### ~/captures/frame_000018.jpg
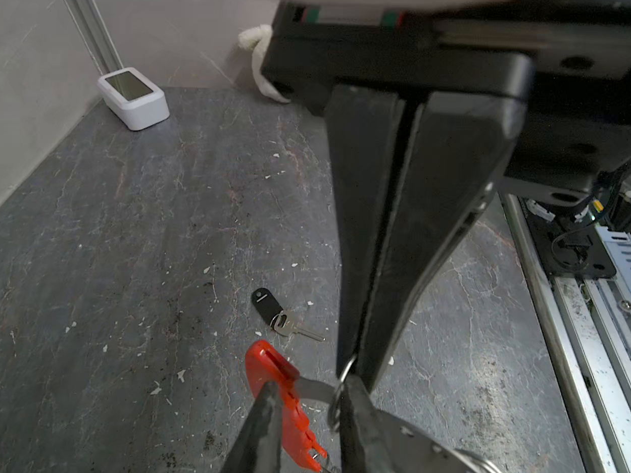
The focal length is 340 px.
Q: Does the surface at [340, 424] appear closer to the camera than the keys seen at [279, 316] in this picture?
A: yep
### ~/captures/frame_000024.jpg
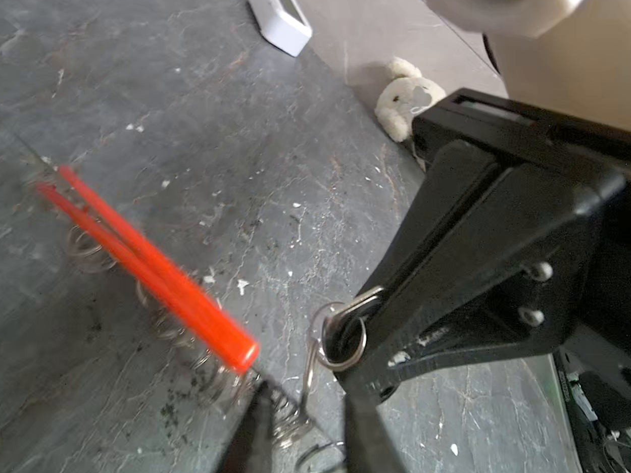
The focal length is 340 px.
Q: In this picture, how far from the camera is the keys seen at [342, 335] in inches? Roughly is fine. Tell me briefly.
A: The estimated depth of the keys seen at [342, 335] from the camera is 4 in.
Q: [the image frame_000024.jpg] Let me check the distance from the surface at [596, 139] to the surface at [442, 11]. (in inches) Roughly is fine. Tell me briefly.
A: The surface at [596, 139] and the surface at [442, 11] sit about 2 in from each other.
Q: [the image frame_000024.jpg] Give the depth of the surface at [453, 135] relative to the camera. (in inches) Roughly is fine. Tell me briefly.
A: In camera coordinates, the surface at [453, 135] has a depth of 5 in.
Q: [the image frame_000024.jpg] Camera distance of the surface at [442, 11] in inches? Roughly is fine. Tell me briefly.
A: The surface at [442, 11] appears at a camera distance of 3 in.
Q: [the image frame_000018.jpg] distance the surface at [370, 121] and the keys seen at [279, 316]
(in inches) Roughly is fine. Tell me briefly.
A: From the surface at [370, 121] to the keys seen at [279, 316] it is 12 in.
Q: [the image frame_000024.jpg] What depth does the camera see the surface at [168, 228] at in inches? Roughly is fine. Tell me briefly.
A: The surface at [168, 228] is at a depth of 9 in.
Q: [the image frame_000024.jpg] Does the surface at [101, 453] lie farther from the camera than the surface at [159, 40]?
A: nope
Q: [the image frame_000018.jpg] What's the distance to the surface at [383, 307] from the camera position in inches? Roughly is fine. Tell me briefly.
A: The z-distance from the camera to the surface at [383, 307] is 4 in.
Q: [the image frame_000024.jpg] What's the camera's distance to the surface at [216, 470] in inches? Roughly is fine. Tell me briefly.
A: The camera is separated from the surface at [216, 470] by 3 in.
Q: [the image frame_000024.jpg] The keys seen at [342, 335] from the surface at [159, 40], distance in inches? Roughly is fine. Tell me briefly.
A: Between the keys seen at [342, 335] and the surface at [159, 40], the distance is 15 in.
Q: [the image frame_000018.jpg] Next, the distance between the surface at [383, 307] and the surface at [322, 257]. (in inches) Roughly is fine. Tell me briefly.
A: Straight-line distance, the surface at [383, 307] to the surface at [322, 257]: 13 in.
